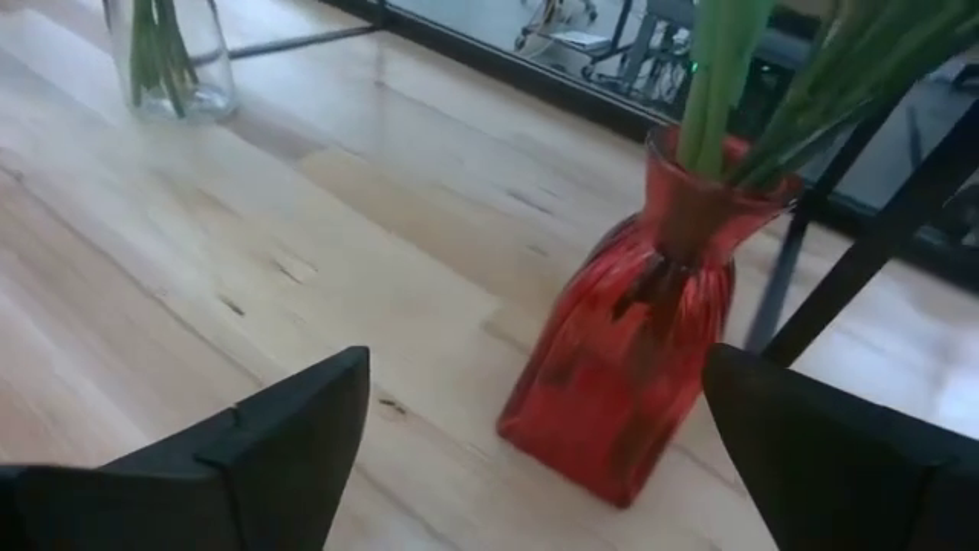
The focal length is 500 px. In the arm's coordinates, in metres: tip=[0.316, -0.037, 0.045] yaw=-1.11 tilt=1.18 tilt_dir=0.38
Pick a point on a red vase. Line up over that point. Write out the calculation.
Red vase: at (643, 360)
Spot straight below the gripper: (482, 495)
Offset right in the picture: about 0.033 m
Offset up in the picture: about 0.016 m
Picture right, in the arm's axes = (cos(yaw), sin(yaw)) = (cos(-1.11), sin(-1.11)) = (0.445, -0.896)
Picture up, in the arm's axes = (-sin(yaw), cos(yaw)) = (0.896, 0.445)
Move = offset right * picture right + offset up * picture up = 0.033 * (0.445, -0.896) + 0.016 * (0.896, 0.445) = (0.029, -0.022) m
Goal = tip + move = (0.316, -0.037) + (0.029, -0.022) = (0.345, -0.059) m
Length of the move = sqrt(0.029^2 + (-0.022)^2) = 0.036 m
Lined up before the move (within 0.02 m)? 0.036 >= 0.02, so no
